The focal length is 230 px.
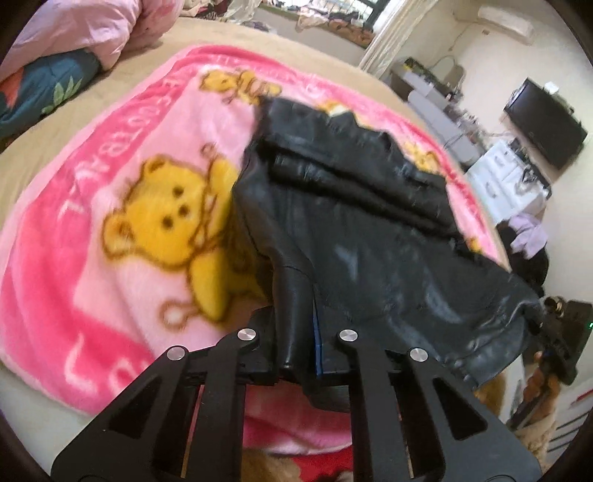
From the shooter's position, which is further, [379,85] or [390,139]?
[379,85]

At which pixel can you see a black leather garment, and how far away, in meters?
[355,207], 0.305 meters

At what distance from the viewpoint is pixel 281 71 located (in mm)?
559

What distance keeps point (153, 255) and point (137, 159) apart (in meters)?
0.143

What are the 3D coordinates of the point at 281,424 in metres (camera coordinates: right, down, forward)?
(-0.011, 0.142, 0.129)

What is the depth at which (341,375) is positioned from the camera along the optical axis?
6.3 centimetres

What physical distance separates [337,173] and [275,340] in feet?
0.851

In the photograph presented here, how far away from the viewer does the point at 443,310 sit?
0.258m

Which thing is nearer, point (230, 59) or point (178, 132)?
point (178, 132)

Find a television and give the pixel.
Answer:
(545, 125)

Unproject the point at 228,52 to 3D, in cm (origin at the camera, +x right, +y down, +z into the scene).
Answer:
(-20.4, -55.5, 50.3)

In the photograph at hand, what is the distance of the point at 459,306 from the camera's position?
0.275m

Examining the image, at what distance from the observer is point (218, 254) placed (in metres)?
0.194

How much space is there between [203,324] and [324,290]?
109mm

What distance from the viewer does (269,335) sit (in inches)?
3.21

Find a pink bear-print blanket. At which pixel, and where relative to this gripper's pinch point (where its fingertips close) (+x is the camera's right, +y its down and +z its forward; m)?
(122, 193), offset (-0.175, -0.078, 0.049)

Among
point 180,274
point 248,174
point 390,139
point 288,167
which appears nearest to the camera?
point 180,274

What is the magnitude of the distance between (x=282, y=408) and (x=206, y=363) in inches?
4.47

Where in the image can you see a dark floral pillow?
(40,92)

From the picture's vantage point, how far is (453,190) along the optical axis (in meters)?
0.574

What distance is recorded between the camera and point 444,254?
13.79 inches
